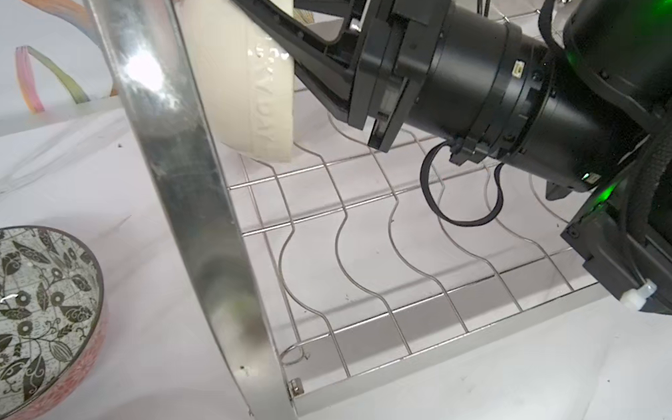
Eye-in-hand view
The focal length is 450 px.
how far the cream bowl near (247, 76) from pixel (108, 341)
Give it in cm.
19.0 centimetres
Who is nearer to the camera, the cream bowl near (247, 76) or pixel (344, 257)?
the cream bowl near (247, 76)
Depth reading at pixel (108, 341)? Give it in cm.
30.4 centimetres
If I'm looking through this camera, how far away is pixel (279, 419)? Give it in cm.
23.5 centimetres
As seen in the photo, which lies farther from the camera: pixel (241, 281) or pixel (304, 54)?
pixel (304, 54)
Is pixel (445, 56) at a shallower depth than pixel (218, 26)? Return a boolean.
true
